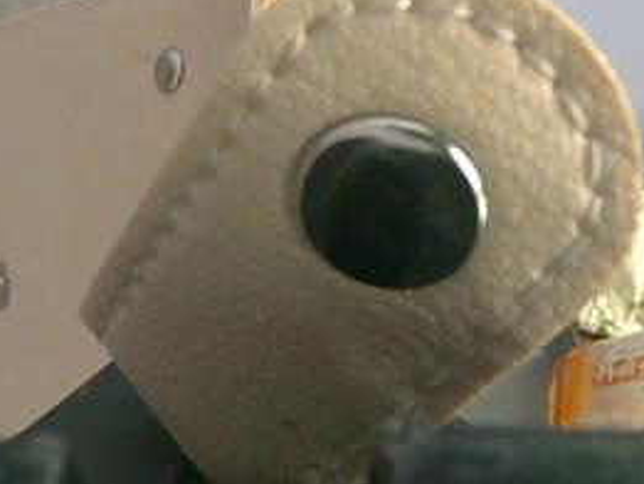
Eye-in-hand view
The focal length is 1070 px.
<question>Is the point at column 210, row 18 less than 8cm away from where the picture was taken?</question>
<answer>no</answer>
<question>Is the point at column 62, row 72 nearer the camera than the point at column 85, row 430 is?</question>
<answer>no</answer>
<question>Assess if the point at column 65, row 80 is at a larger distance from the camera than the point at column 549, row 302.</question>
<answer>yes</answer>
